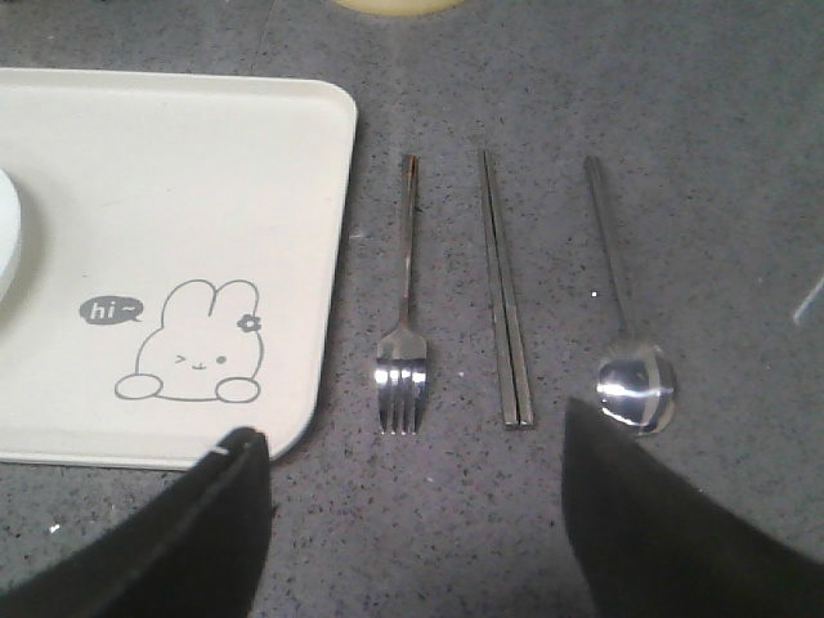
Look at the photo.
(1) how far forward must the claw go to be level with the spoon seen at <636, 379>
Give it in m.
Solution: Approximately 0.174 m.
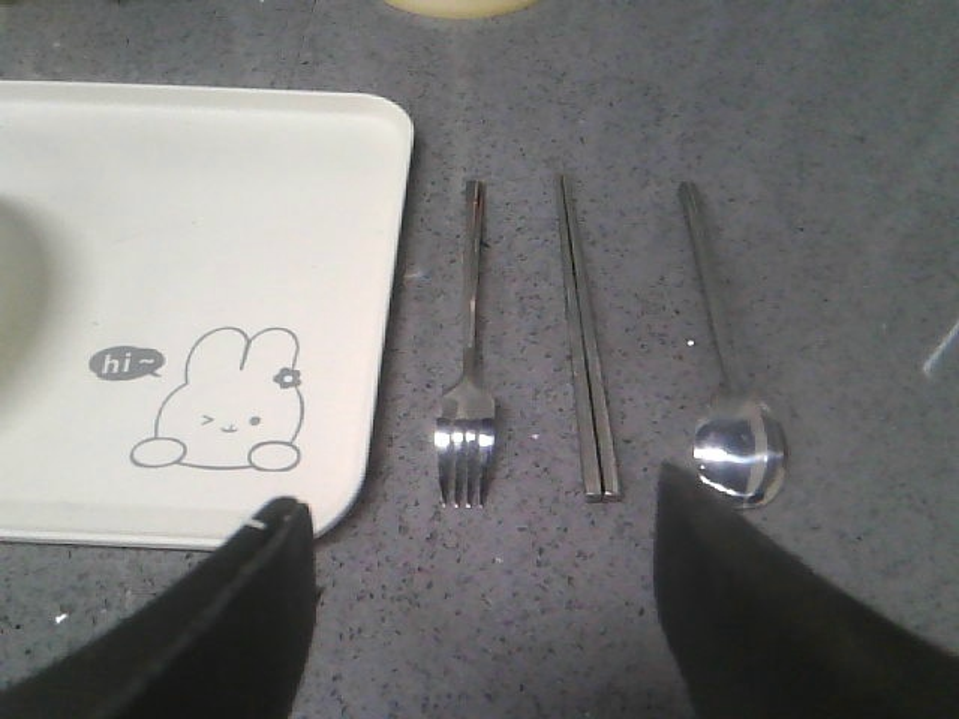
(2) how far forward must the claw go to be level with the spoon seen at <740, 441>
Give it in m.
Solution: Approximately 0.173 m.
